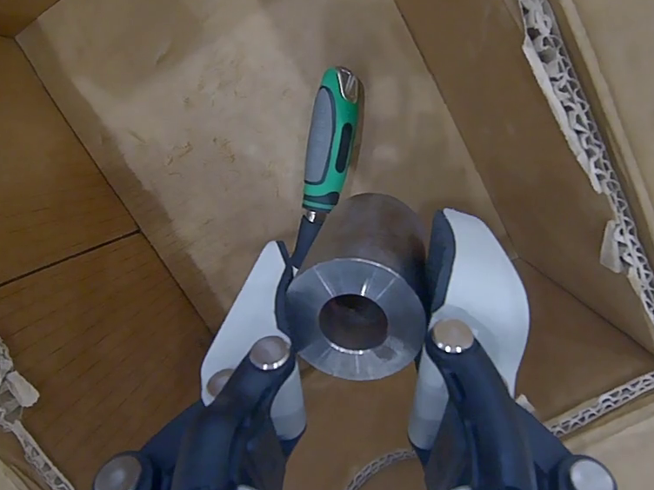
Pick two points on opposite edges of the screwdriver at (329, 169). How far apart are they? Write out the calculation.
True span ≈ 2.5 cm
Opposite edges: (305, 165), (347, 172)
Apparent span = sqrt((347 - 305)^2 + (172 - 165)^2) = 43 px
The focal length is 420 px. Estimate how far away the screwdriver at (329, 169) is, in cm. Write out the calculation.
Distance = focal length * true span / apparent span = 420 * 2.5 / 43 = 24.4 cm
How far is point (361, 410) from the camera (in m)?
0.221
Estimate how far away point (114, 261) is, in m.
0.246
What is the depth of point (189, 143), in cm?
26.8
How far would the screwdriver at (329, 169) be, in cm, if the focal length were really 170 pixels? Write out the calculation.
Distance = focal length * true span / apparent span = 170 * 2.5 / 43 = 9.9 cm
